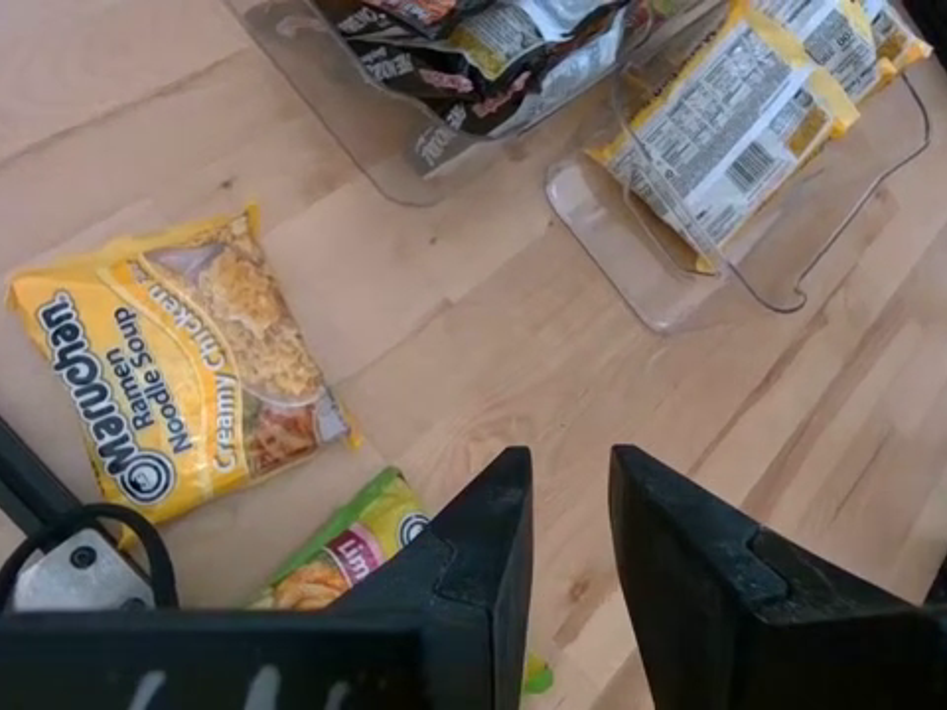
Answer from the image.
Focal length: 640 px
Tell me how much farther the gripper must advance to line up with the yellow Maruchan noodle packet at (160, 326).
Approximately 17.7 cm.
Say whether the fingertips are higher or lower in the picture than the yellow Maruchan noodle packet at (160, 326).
Lower.
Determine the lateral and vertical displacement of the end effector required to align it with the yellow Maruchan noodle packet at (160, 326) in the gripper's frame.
17.1 cm to the left, then 2.7 cm down.
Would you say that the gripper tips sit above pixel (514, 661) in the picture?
Yes.
